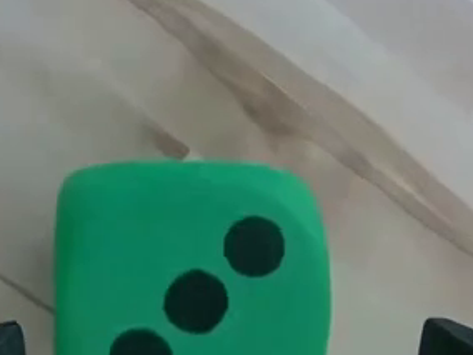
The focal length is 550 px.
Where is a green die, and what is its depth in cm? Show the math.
Position in the image: (190, 304)
Edge pixels: (55, 301), (328, 301)
Apparent size = 328 − 55 = 273 px
Physical size ≈ 7.5 cm
Depth = focal length × physical size ÷ apparent size = 550 × 7.5 ÷ 273 = 15.1 cm
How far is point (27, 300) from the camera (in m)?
0.22
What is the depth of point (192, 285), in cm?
14.6
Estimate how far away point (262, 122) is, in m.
0.23
